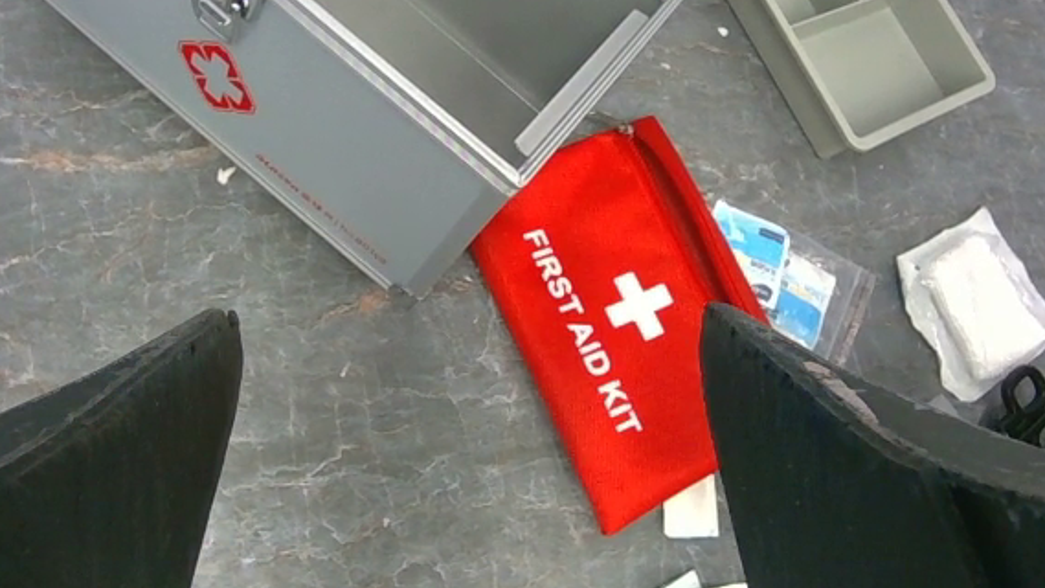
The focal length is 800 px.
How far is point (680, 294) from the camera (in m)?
0.42
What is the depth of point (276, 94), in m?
0.31
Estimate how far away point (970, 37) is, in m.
0.53
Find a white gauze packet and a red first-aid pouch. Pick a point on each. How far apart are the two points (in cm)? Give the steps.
White gauze packet: at (987, 322), depth ≈ 48.4 cm
Red first-aid pouch: at (603, 250), depth ≈ 42.4 cm
Difference in the image plane ≈ 25.0 cm
Depth difference = 48.4 − 42.4 = 6.0 cm
Distance = √(difference in the image plane² + depth difference²) = √(25.0² + 6.0²) = 25.7 cm
